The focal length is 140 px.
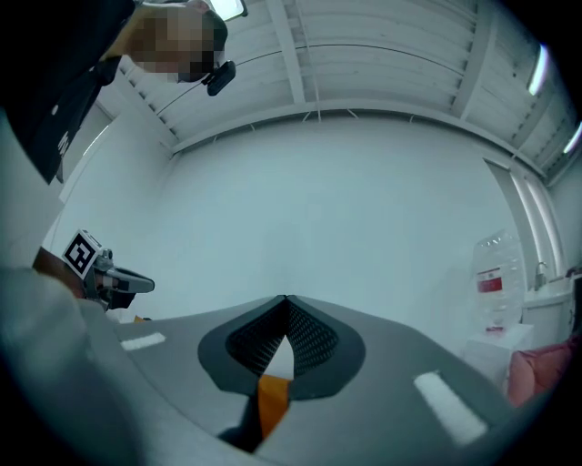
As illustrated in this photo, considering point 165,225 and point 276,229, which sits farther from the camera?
point 165,225

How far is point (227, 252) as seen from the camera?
81.3 cm

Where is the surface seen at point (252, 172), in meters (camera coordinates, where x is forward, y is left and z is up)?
(1.043, 0.309, 0.469)

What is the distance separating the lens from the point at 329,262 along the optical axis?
66.4 centimetres

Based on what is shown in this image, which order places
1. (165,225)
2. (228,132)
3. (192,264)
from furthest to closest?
(228,132) > (165,225) > (192,264)

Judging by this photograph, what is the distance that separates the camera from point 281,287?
667mm

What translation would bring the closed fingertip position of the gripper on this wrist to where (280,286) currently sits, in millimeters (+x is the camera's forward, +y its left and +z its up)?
(564, 44, -230)

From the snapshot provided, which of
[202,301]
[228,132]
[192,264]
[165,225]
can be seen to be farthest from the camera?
[228,132]

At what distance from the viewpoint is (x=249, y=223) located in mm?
860

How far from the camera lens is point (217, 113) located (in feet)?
4.023

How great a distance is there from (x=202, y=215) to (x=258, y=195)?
0.503 meters

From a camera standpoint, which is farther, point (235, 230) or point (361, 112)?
point (361, 112)

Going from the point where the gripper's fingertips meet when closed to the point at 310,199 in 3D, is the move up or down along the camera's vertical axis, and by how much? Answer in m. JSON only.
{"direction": "up", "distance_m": 0.242}

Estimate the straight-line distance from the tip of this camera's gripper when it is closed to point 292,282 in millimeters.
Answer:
596

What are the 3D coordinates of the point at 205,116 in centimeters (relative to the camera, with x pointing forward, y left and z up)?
(123.8, 103.9, 140.8)

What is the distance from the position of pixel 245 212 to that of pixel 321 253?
0.565 m

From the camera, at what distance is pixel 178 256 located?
2.926 ft

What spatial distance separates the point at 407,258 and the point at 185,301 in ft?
4.434

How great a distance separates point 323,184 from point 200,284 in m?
1.025

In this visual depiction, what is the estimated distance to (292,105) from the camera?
1.048 m

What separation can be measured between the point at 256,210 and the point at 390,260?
0.828 m

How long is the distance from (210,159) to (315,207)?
1321mm

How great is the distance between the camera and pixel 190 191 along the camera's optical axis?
1161 mm

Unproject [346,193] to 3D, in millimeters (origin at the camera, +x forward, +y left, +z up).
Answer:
(791, -338, 227)

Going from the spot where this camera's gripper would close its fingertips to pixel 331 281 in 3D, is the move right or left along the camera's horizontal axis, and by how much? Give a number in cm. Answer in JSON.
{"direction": "right", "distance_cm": 20.4}

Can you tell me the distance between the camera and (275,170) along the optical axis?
0.992 meters

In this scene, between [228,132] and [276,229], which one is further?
[228,132]
